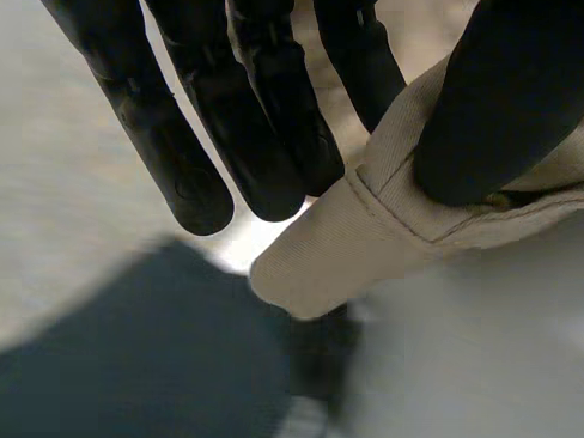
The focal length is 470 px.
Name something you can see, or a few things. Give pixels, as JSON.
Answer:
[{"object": "tan garment", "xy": [448, 216]}]

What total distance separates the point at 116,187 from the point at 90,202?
3.2 cm

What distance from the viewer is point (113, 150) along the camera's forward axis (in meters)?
0.528

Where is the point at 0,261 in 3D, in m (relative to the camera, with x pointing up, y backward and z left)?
(-0.045, -0.515, 0.305)

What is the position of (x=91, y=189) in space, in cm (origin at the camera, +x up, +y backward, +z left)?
(3.2, -52.8, 21.7)

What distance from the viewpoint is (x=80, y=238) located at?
53.2cm

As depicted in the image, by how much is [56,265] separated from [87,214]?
0.064m

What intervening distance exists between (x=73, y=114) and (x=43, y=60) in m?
0.058

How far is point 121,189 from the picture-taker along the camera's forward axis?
536mm

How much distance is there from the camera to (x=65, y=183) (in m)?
0.520

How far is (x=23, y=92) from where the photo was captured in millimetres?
498

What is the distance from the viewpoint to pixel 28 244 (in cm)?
52.0

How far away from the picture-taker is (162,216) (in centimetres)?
55.1

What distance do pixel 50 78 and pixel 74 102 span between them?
0.102 ft

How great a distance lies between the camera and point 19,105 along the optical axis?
49.9cm
